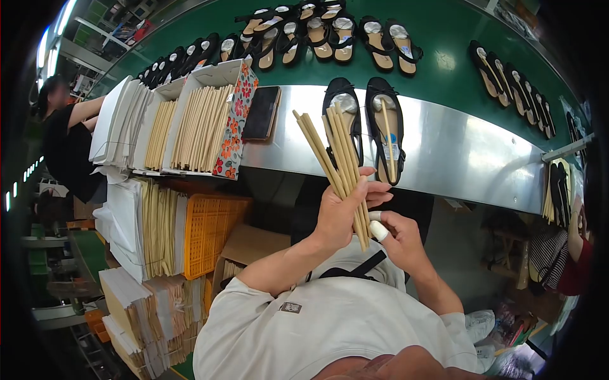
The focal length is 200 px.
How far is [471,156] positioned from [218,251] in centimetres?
187.1

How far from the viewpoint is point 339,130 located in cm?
28.3

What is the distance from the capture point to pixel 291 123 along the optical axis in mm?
1518

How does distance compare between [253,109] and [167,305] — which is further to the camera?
[167,305]

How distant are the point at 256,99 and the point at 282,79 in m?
0.129

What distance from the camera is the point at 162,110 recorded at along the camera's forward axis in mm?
546

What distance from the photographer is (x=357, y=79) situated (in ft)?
1.602

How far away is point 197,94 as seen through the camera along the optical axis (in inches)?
18.56

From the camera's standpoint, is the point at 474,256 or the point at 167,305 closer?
the point at 167,305

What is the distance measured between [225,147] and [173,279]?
0.761 meters

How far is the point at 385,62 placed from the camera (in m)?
0.442

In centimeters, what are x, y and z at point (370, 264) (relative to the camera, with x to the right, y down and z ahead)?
(16.1, 18.3, 41.6)

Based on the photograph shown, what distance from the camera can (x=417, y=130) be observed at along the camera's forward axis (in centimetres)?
131.9

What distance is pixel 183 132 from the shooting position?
466 mm

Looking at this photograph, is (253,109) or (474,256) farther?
(474,256)

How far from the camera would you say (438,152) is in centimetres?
130.1

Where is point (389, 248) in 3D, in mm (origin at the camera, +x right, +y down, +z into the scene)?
(150, 106, 301)

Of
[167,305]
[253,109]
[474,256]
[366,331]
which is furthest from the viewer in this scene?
[474,256]

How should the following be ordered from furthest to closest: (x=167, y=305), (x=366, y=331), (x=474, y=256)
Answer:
(x=474, y=256)
(x=167, y=305)
(x=366, y=331)

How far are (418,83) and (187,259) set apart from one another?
1.114 metres

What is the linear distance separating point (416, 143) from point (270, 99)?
1.274 m

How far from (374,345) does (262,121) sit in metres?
0.498

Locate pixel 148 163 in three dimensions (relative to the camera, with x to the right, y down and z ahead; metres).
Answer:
(-0.547, -0.085, 0.532)
